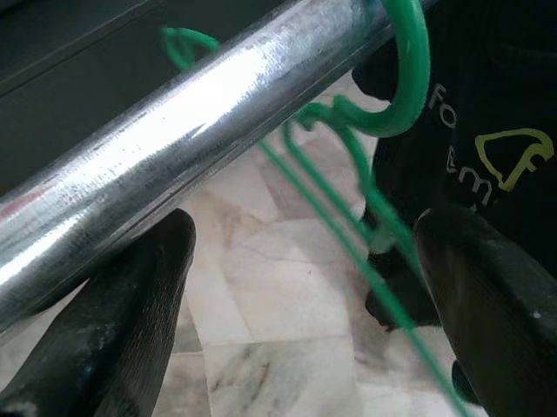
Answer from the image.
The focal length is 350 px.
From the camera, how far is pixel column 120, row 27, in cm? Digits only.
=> 51.6
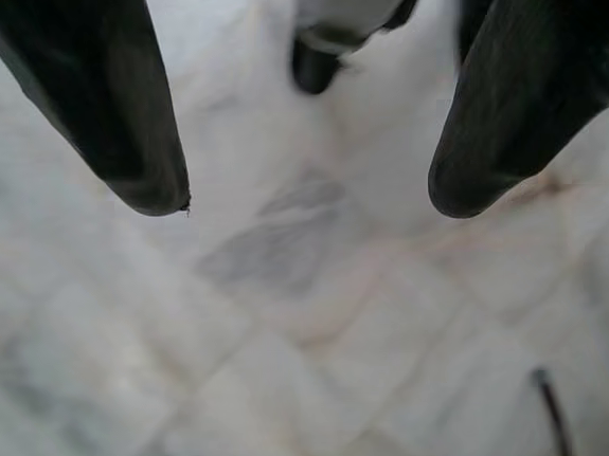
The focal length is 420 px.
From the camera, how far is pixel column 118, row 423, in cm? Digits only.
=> 71.8
